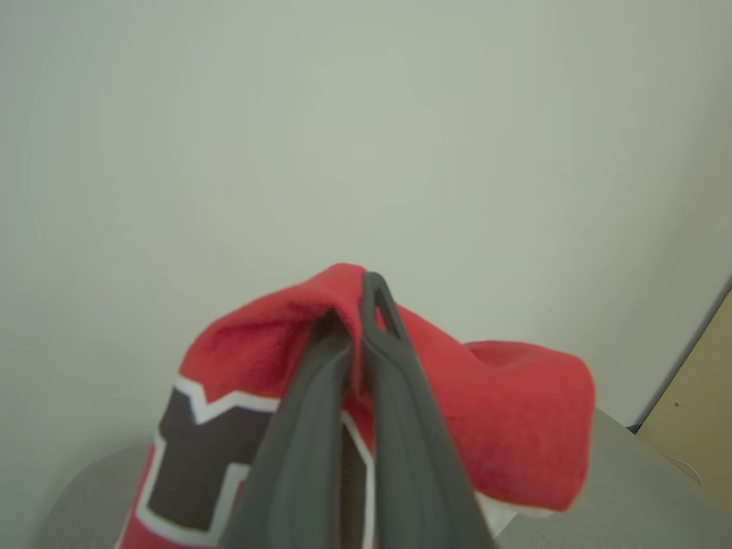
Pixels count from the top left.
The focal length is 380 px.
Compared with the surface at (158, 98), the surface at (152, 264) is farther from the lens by 7.7 cm.
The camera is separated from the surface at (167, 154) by 37.5 cm.
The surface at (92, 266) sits 40.4 cm from the camera.
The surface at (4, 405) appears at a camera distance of 43.3 cm.
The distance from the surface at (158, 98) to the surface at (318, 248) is 23.9 cm.
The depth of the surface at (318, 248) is 48.9 cm.
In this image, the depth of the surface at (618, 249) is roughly 68.4 cm.
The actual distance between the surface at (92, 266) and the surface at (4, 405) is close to 22.8 cm.
